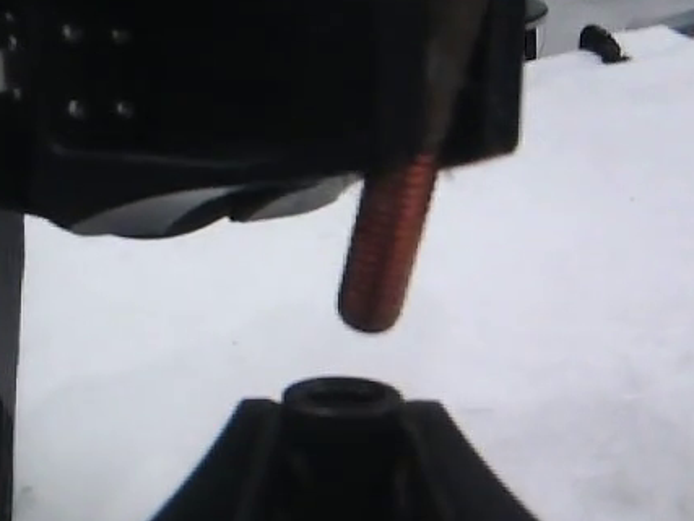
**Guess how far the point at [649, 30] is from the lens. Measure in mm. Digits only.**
747

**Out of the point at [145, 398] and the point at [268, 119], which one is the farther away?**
point at [145, 398]

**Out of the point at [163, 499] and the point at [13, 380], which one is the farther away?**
point at [13, 380]

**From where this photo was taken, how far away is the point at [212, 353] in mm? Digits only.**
425

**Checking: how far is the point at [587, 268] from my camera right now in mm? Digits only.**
441

